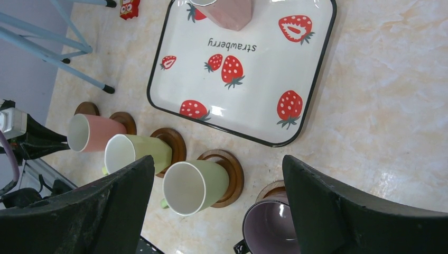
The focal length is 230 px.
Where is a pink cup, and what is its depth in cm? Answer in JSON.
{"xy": [92, 129], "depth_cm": 47.1}
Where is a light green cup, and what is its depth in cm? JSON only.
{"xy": [195, 185], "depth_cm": 39.4}
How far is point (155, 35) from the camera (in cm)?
54.9
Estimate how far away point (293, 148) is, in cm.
38.4
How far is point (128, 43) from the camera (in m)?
0.59
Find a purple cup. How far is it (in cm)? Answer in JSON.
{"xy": [269, 235], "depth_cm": 36.2}
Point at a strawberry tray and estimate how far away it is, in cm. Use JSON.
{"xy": [232, 79], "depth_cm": 44.2}
